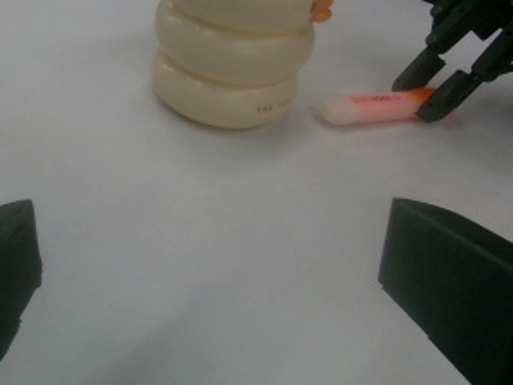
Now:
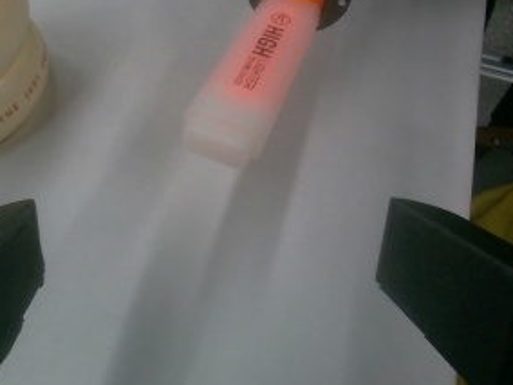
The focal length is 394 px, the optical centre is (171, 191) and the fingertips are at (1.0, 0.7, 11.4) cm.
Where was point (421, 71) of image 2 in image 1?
out of view
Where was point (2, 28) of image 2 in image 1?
[290, 57]
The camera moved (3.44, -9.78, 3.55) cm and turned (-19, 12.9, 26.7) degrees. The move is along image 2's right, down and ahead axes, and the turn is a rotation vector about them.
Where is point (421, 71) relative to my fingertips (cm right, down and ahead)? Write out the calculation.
Same point in image 1: out of view, so can't triangulate
Depth by eye ≈ 21.8 cm
Right of the camera ≈ 14.0 cm
Down from the camera ≈ -6.8 cm
Offset = (right, down, depth) - fingertips = (14.0, -6.8, 21.8) - (1.0, 0.7, 11.4) = (13.0, -7.5, 10.4) cm
Between the fingers? no
